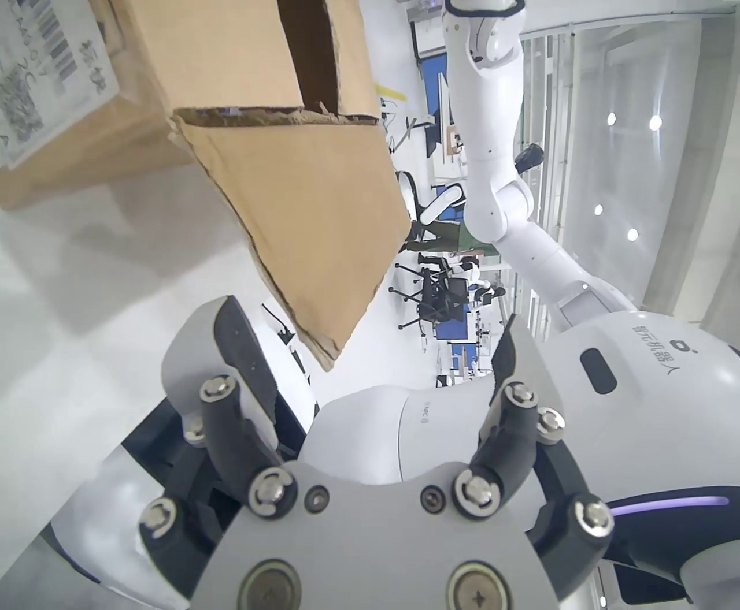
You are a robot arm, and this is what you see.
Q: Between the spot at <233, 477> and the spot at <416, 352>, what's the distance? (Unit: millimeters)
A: about 4022mm
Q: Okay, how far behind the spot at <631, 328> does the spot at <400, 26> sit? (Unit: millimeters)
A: about 3603mm
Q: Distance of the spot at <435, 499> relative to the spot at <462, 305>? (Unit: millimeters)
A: about 3808mm
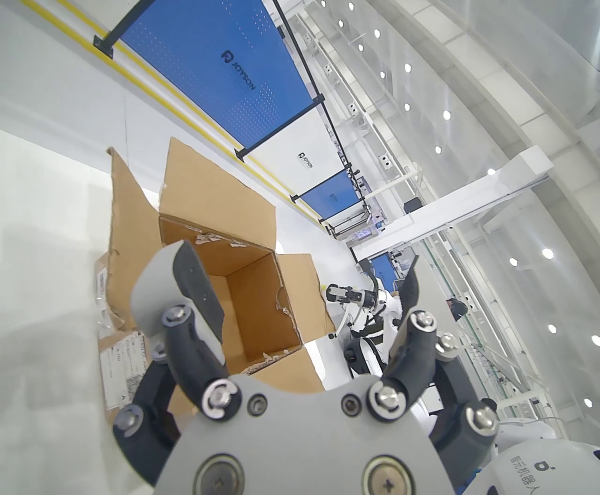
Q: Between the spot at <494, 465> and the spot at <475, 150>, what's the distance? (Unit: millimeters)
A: about 7712mm
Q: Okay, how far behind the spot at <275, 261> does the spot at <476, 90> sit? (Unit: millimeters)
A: about 4770mm
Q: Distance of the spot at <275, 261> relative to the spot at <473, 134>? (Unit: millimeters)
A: about 7631mm
